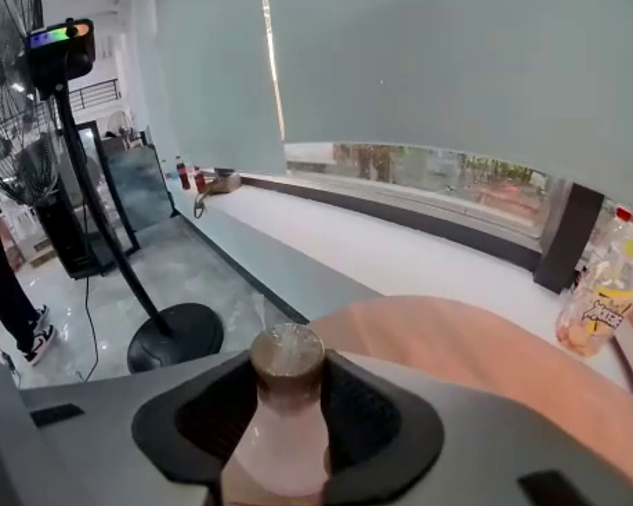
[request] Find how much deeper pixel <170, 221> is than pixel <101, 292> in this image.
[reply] 898 millimeters
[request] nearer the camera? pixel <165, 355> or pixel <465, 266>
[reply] pixel <465, 266>
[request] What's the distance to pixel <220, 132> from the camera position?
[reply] 991 millimeters
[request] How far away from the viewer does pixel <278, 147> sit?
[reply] 733 millimeters
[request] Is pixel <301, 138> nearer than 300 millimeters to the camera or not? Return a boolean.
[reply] false
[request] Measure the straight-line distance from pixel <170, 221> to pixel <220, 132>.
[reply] 1344 millimeters
